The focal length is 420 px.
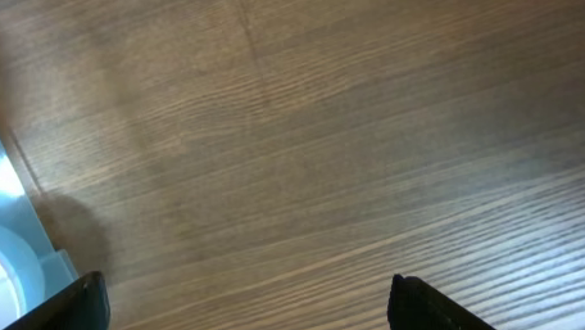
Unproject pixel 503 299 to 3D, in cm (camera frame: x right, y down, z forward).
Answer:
(16.5, 10.5, 34.7)

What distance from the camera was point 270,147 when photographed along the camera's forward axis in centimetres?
32.0

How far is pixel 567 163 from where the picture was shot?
1.099 feet

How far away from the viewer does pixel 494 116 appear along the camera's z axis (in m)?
0.327

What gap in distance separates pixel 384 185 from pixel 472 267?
96mm

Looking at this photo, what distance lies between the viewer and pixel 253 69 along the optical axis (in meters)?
0.311

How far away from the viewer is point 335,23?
31.1 cm

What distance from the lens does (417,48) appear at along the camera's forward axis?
1.038 feet

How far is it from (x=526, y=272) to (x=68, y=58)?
15.48 inches

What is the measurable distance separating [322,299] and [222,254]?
0.284 ft

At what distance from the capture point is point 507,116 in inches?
12.89

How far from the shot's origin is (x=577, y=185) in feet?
1.108

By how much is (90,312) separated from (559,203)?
355 millimetres

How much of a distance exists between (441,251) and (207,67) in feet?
0.757

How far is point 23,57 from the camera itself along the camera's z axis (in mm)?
300

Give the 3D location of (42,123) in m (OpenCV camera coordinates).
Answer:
(-0.195, -0.032, 0.307)

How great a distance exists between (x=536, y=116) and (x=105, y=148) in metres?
0.332

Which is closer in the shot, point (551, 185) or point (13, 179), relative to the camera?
point (13, 179)

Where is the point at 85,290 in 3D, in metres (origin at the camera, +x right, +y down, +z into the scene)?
(-0.041, 0.025, 0.080)
